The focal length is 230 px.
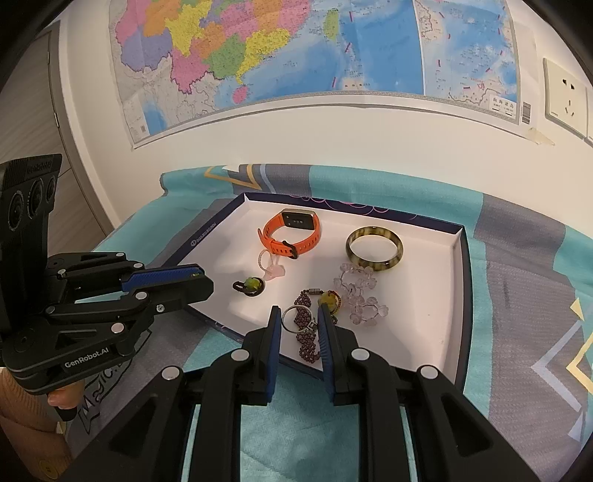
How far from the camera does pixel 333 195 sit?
32.5 centimetres

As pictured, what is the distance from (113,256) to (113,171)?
99.7 cm

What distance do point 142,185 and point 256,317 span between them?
2.497ft

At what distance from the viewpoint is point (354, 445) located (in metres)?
0.108

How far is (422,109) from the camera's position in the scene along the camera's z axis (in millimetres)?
205

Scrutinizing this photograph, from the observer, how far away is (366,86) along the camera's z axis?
0.217m

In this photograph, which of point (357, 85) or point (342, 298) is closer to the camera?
point (342, 298)

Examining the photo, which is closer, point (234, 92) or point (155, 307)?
point (155, 307)

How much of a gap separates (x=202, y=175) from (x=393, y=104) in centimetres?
38.5

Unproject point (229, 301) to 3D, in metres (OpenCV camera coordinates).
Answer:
(-0.068, 0.045, 0.215)

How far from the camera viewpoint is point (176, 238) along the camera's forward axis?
1.042 feet

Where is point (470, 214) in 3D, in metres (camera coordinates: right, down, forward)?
(0.228, -0.056, 0.235)

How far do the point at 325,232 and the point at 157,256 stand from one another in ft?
0.806

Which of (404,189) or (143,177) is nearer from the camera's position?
(404,189)

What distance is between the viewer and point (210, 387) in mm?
60

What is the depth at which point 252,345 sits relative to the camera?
0.090 metres

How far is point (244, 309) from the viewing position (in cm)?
20.5

